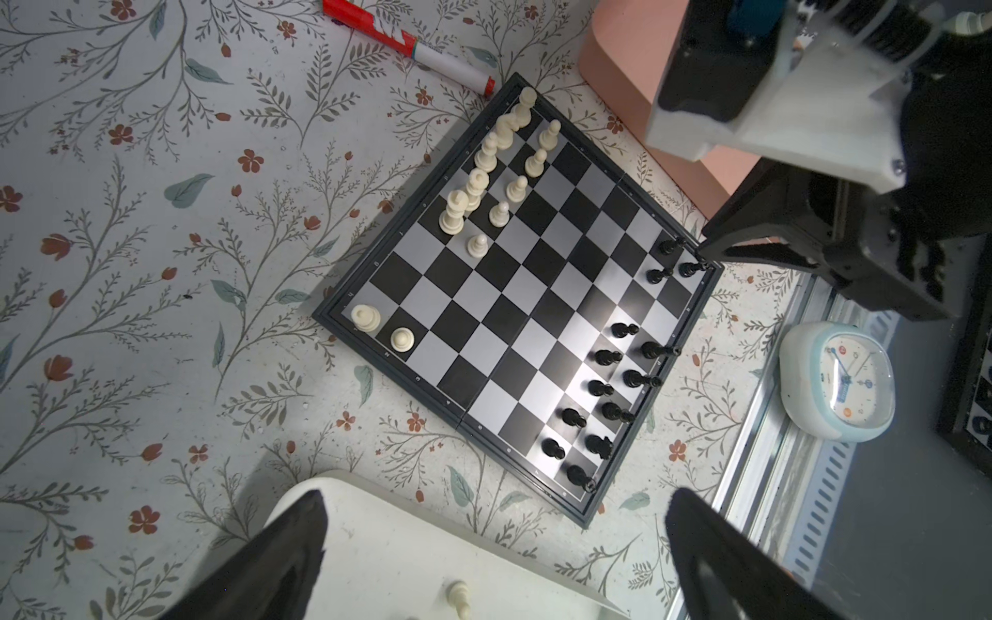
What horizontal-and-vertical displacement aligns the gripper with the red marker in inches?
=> left 0.7 and up 4.8
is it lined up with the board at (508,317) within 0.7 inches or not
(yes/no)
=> No
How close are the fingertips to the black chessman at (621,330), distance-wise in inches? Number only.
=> 8.6
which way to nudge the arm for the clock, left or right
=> right
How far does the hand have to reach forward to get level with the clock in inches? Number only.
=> 7.6
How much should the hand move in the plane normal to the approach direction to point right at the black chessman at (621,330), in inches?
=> right 4.1 and down 2.1
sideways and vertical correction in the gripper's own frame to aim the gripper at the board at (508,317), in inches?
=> right 0.5 and down 1.5
